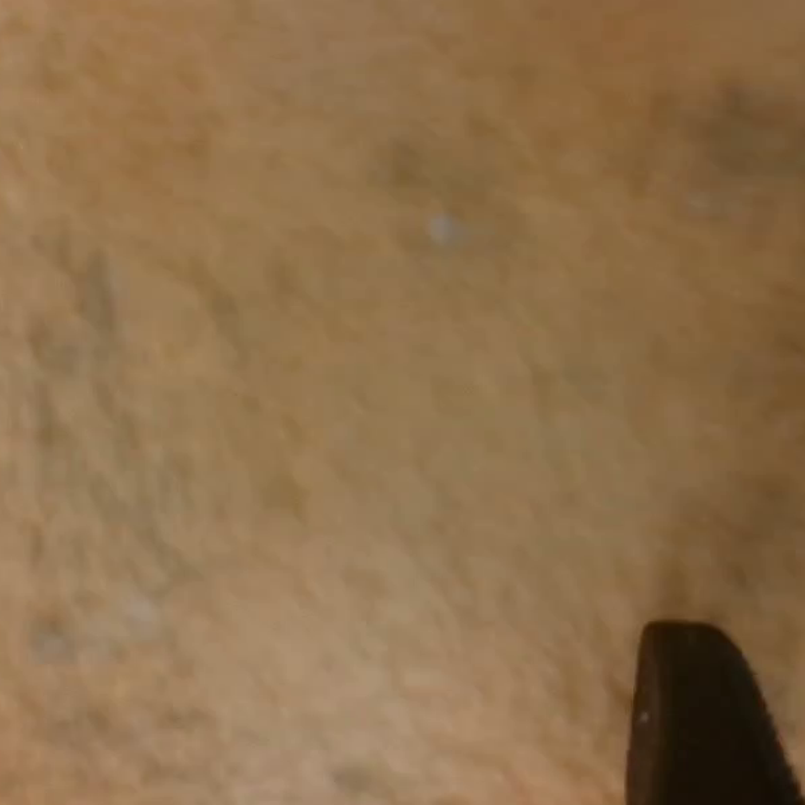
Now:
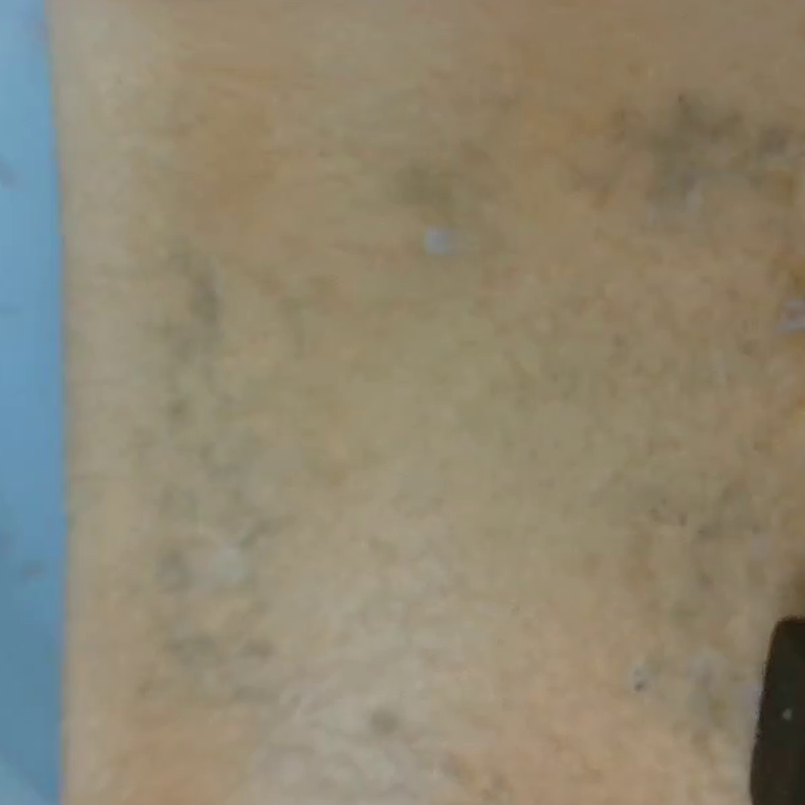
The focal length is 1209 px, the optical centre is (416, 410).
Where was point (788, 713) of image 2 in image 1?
on the gripper
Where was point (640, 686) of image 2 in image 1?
out of view
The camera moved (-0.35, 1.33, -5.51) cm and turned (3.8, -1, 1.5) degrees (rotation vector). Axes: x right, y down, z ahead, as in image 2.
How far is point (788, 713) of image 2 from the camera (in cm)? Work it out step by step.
Match in image 1: it moves with the camera, so can't triangulate
Depth by eye ≈ 10.7 cm
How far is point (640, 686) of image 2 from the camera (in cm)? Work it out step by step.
Match in image 1: out of view, so can't triangulate
Depth by eye ≈ 12.1 cm
